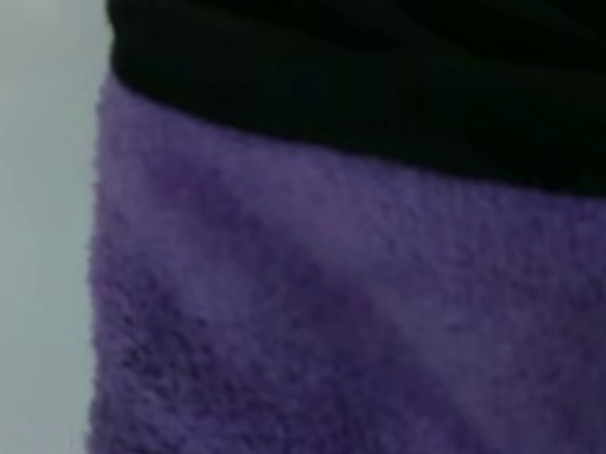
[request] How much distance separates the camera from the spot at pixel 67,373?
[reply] 137 mm.
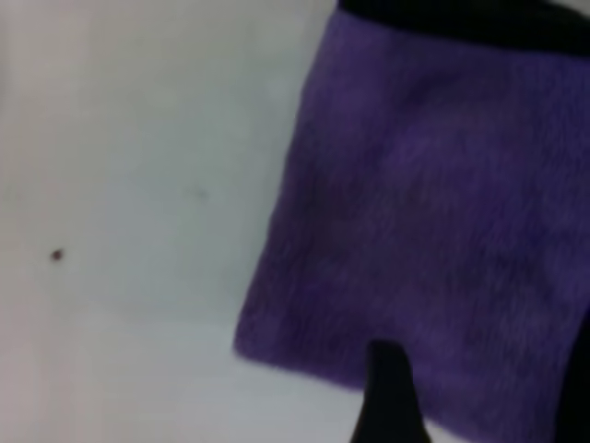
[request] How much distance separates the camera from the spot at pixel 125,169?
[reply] 194 mm.
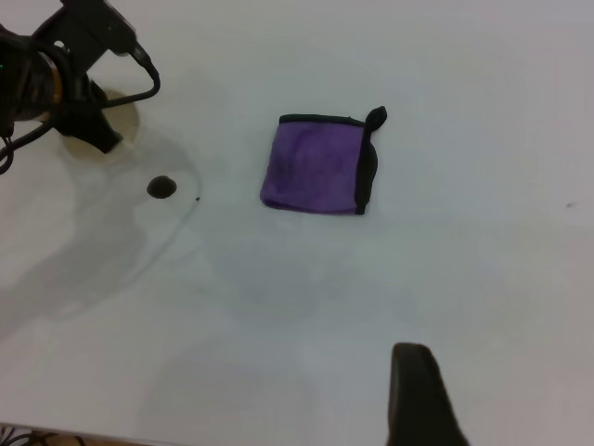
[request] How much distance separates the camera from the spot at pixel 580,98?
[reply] 624 mm.
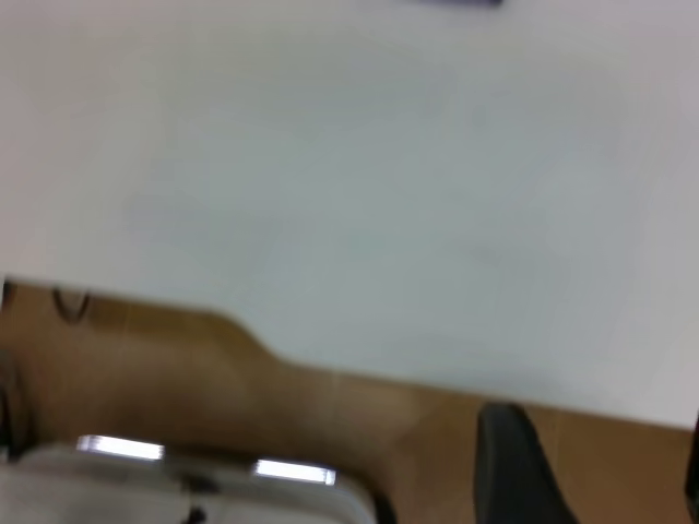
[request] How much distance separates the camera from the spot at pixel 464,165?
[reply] 444 mm.
